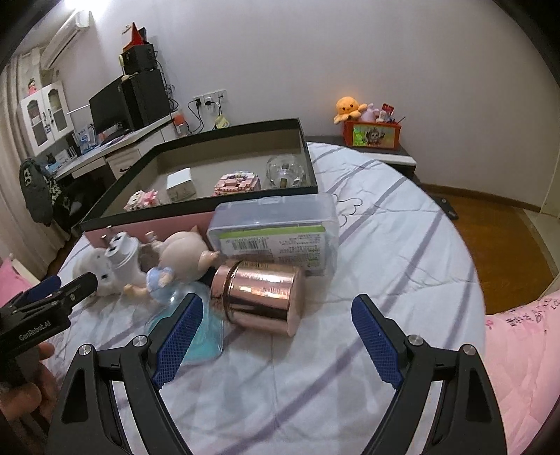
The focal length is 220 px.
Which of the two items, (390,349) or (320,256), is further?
(320,256)

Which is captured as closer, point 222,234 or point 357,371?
point 357,371

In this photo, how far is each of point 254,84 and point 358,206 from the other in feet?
4.261

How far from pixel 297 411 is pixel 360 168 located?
11.46 inches

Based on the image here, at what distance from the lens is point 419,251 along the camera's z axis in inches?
6.52

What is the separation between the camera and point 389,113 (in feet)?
3.391

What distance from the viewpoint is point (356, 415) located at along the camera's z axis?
8.8 cm

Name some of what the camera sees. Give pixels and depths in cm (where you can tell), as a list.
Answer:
- red box (372,135): 102.4 cm
- orange plush (348,108): 98.0 cm
- clear plastic case (276,230)
- copper tin (258,298): 12.0 cm
- pink blanket (525,350)

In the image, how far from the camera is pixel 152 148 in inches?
13.21

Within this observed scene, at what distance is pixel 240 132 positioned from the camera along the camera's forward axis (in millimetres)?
335

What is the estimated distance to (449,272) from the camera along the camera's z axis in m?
0.143

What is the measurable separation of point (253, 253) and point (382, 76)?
1425mm

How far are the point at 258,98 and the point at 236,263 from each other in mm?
1372

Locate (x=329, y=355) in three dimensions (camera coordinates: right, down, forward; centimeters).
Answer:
(3.4, 7.3, 12.0)

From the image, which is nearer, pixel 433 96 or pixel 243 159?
pixel 243 159

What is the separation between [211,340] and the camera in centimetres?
13.7

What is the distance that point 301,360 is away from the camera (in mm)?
121

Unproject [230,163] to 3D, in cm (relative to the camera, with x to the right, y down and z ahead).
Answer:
(-7.6, -12.8, 33.8)
